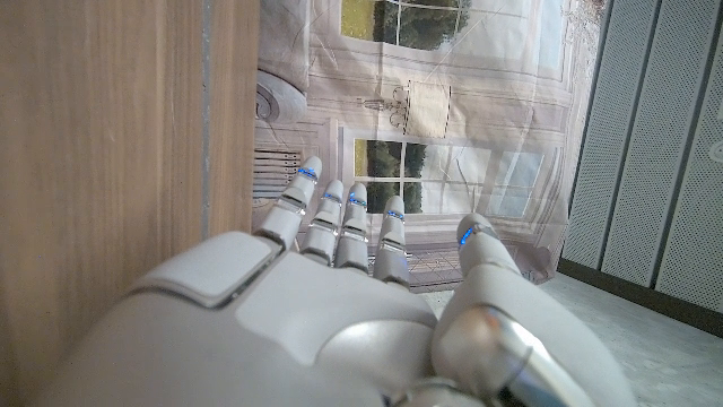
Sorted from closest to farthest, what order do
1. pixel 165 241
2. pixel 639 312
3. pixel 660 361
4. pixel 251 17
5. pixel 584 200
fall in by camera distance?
1. pixel 165 241
2. pixel 251 17
3. pixel 660 361
4. pixel 639 312
5. pixel 584 200

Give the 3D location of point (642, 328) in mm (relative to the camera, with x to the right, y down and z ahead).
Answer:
(975, 379, 889)

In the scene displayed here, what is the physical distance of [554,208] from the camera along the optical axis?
715mm

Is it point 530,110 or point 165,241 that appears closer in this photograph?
point 165,241

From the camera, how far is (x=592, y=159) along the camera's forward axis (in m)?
1.300

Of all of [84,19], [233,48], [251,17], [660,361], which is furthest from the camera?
[660,361]

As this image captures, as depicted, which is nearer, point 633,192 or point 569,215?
point 633,192

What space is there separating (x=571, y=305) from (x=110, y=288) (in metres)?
1.334

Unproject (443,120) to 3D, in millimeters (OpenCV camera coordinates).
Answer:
(190, -208, 616)

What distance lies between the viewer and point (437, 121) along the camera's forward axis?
2.014 feet

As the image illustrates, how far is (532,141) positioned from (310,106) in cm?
56.0

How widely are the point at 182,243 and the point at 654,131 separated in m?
1.680

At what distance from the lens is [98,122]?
0.432 ft

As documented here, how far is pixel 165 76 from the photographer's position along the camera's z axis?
0.189m

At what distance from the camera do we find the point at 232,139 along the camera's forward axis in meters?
0.360

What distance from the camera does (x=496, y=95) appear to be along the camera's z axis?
60.2 cm

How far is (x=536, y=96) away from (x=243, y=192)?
0.694m

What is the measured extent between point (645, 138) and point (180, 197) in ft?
5.492

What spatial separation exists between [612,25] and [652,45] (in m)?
0.235

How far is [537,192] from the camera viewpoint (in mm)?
695

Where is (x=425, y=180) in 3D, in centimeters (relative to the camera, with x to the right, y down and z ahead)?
(15.6, -7.8, 66.0)

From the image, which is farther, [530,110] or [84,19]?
[530,110]

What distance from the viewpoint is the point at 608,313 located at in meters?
0.977
